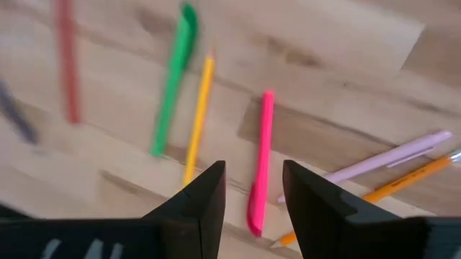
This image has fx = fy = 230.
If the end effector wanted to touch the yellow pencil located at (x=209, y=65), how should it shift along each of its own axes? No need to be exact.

Move 3 centimeters to the left, 4 centimeters up and 11 centimeters forward.

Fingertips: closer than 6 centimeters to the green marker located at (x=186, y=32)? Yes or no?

No.

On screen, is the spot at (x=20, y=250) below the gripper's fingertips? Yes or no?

Yes.

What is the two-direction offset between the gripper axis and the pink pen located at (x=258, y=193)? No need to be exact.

The sideways and vertical offset from the gripper's axis to the pink pen located at (x=258, y=193) is 1 centimeter to the right and 8 centimeters down.

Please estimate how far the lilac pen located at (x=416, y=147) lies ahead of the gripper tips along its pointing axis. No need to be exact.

Looks like 8 centimeters.

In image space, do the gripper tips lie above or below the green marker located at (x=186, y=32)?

The gripper tips appear below the green marker located at (x=186, y=32) in the image.

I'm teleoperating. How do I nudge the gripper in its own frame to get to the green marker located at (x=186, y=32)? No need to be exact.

The TCP reaches the green marker located at (x=186, y=32) after a tool-frame translation of 5 centimeters to the left, 6 centimeters up and 11 centimeters forward.

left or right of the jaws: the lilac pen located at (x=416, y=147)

Right, as far as I can tell.

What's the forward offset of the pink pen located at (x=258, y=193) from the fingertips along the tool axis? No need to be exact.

9 centimeters in the pointing direction.

